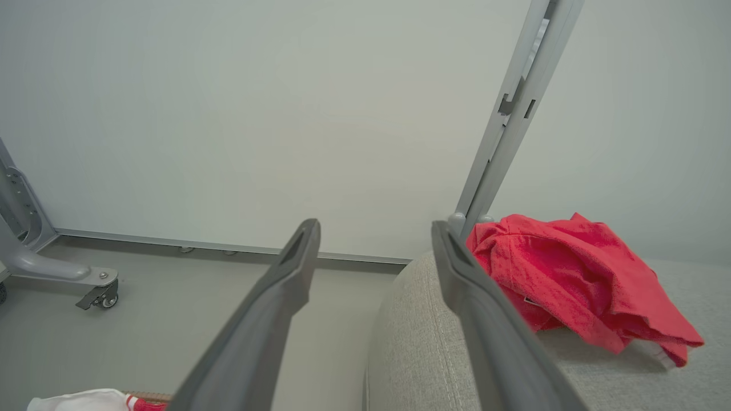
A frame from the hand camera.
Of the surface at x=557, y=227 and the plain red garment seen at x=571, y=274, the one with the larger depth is the surface at x=557, y=227.
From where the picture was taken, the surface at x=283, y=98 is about 20.1 inches away.
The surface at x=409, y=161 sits 23.1 inches from the camera.
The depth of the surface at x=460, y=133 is 22.0 inches.
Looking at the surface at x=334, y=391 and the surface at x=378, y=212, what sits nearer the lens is the surface at x=334, y=391.
